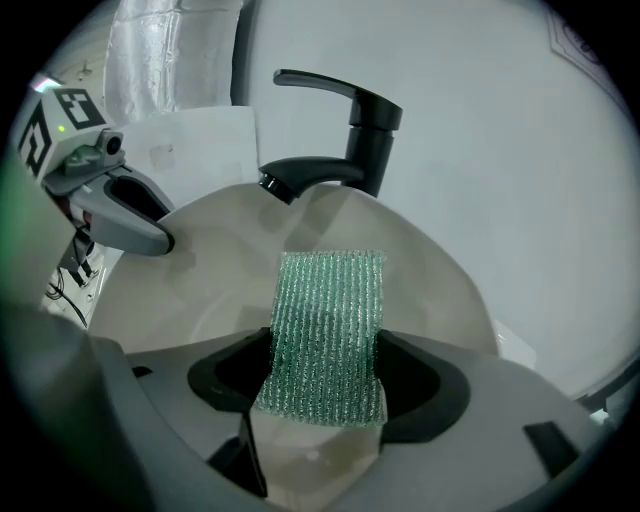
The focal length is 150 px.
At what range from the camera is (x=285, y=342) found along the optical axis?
8.5 centimetres

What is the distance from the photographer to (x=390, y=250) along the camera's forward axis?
119mm

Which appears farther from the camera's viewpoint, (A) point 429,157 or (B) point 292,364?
(A) point 429,157

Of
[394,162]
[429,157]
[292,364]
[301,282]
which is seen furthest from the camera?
[394,162]

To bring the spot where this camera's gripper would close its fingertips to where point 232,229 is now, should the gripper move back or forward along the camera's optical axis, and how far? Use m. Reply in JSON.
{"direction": "forward", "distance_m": 0.037}

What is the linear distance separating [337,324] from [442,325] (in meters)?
0.080

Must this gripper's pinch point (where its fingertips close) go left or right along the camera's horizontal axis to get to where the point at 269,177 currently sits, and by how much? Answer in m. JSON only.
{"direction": "left", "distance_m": 0.022}

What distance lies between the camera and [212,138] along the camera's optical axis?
27.4 centimetres

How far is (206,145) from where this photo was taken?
27.4 cm

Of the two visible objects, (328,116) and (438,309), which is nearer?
(438,309)

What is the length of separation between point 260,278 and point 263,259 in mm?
24

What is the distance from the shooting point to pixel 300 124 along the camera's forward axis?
253 millimetres

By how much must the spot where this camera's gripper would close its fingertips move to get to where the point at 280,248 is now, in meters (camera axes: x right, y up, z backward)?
(-0.038, 0.061, -0.055)

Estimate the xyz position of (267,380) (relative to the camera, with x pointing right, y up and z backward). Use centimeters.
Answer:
(-3.3, -7.6, -7.3)

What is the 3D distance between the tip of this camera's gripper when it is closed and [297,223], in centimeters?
9.7

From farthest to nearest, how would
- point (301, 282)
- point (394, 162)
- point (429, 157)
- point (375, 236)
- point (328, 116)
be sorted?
1. point (328, 116)
2. point (394, 162)
3. point (429, 157)
4. point (375, 236)
5. point (301, 282)

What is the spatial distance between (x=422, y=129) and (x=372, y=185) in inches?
5.12

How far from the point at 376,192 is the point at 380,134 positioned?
0.164ft

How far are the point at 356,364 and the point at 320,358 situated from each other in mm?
21

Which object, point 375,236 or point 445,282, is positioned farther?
point 375,236

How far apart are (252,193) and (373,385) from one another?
0.175 m

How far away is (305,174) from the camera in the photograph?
0.268 ft

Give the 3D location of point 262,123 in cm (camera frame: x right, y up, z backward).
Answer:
(-15.8, 35.3, -31.1)

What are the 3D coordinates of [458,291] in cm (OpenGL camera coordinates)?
(9.4, -2.5, -8.1)

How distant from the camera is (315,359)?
0.254 ft

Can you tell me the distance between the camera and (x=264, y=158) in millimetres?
365

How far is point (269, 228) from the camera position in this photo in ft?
0.502
